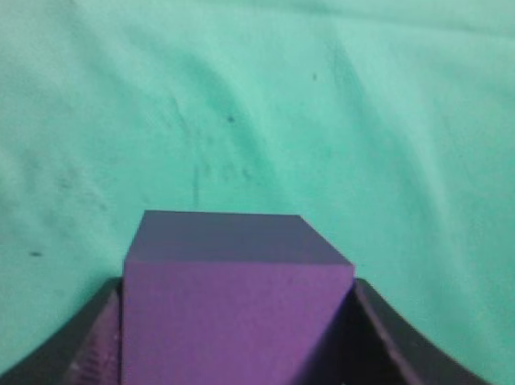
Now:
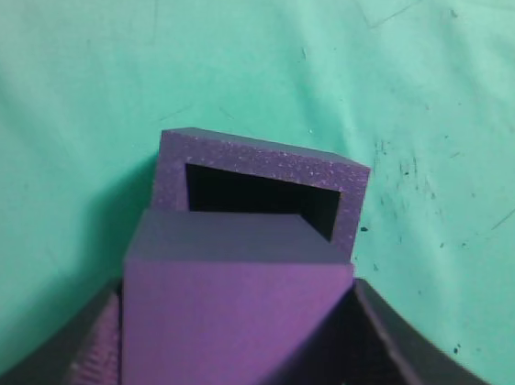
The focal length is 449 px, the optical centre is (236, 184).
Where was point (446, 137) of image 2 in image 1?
[101, 140]
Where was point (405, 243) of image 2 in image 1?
[83, 262]
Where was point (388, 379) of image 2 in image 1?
on the gripper
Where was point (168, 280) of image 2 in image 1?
moved
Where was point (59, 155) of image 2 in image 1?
out of view
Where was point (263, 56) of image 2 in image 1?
out of view
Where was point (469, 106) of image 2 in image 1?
[118, 104]
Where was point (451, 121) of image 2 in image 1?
[102, 122]
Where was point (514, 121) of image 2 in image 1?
[169, 114]
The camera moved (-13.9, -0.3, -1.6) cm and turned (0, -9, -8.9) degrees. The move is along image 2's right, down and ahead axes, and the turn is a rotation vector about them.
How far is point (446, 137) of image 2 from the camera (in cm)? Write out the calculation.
In image 1: (101, 140)
Lens distortion: small
Corrected for the turn = (101, 140) rotated by (0, 9, 8.9) degrees = (183, 127)
Parallax in x = 183 − 446 = -263 px
Pixels from centre = 183 − 236 = -53 px
Depth = (focal length × move right − pixels from centre × move ahead) / parallax = (449 × (-13.9) − (-53) × (-1.6)) / (-263) = (-6241.1 − 84.8) / (-263) = -6325.9 / (-263) = 24.1 cm
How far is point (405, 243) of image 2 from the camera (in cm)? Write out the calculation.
In image 1: (83, 262)
Lens distortion: small
Corrected for the turn = (83, 262) rotated by (0, 9, 8.9) degrees = (148, 241)
Parallax in x = 148 − 405 = -257 px
Pixels from centre = 148 − 236 = -88 px
Depth = (focal length × move right − pixels from centre × move ahead) / parallax = (449 × (-13.9) − (-88) × (-1.6)) / (-257) = (-6241.1 − 140.8) / (-257) = -6381.9 / (-257) = 24.8 cm
